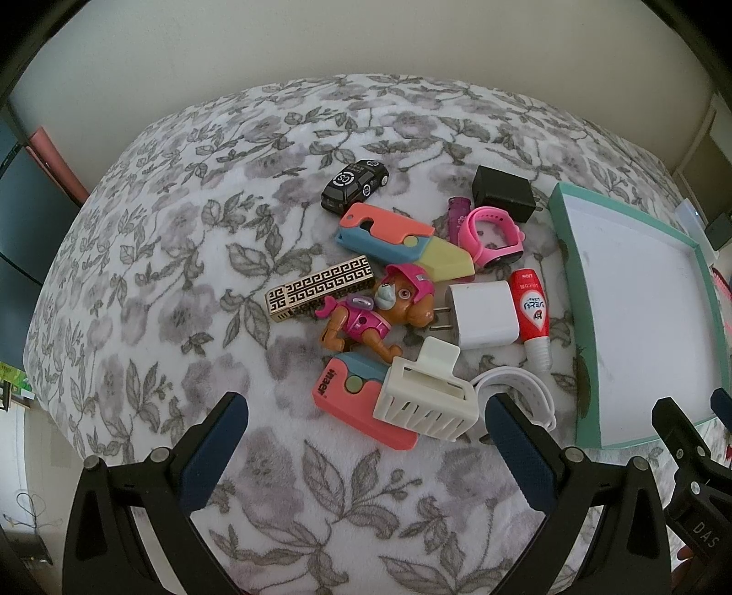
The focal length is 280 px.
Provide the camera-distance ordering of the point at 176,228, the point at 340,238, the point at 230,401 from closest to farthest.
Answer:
the point at 230,401 < the point at 340,238 < the point at 176,228

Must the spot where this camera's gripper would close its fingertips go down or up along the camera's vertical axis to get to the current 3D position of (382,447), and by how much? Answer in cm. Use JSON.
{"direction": "down", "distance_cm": 5.1}

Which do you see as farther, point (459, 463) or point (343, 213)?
point (343, 213)

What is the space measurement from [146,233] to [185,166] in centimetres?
12.6

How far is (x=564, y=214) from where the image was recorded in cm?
19.2

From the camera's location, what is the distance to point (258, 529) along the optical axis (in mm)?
147

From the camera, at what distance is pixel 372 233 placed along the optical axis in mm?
203

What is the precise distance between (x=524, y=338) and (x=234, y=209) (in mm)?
290

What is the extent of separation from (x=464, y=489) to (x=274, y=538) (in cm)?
13.6

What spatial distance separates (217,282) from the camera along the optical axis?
22.6cm

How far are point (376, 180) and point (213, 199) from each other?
183mm

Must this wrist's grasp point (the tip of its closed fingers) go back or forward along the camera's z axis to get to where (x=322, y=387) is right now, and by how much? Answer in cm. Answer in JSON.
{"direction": "forward", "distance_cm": 3.4}

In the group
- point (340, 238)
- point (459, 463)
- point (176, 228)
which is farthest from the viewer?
point (176, 228)

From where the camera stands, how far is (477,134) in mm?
266

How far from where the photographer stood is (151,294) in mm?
231

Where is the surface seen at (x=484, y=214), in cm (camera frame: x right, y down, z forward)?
(9.9, -8.3, 20.8)

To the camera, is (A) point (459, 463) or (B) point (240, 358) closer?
(A) point (459, 463)

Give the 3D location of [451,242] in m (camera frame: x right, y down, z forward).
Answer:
(0.068, -0.057, 0.209)

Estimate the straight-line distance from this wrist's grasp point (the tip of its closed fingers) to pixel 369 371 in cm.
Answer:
3.7

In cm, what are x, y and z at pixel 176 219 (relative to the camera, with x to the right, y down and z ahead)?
(-22.4, -11.3, 26.6)

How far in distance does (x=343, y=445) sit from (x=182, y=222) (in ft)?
0.951

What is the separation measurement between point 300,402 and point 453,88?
0.483 meters

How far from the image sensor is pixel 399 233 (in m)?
0.199

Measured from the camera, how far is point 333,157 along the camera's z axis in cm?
27.0

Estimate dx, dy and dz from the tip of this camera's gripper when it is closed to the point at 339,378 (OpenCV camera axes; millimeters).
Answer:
(-15, 4, 36)

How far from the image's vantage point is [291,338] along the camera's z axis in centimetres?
20.0

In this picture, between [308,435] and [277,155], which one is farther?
[277,155]
